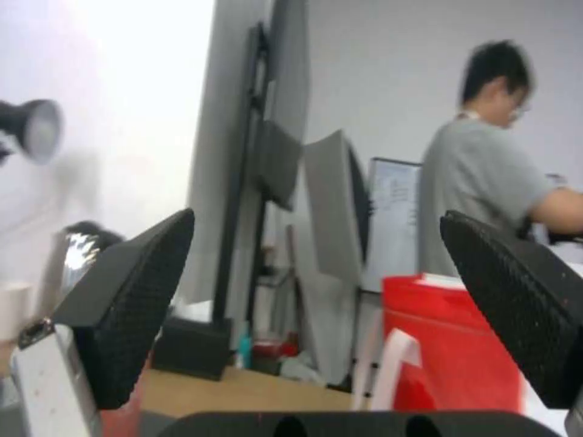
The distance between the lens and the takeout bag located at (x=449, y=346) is twenty-eight centimetres.
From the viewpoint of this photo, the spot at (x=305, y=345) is two hundred seventy centimetres away.
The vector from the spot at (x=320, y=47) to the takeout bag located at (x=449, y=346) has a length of three hundred two centimetres.
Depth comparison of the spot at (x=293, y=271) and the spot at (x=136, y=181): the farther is the spot at (x=293, y=271).
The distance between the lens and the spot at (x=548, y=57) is two hundred seventy centimetres.
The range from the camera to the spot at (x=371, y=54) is two hundred ninety centimetres.
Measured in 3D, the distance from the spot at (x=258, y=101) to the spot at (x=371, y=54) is two hundred twenty-nine centimetres.
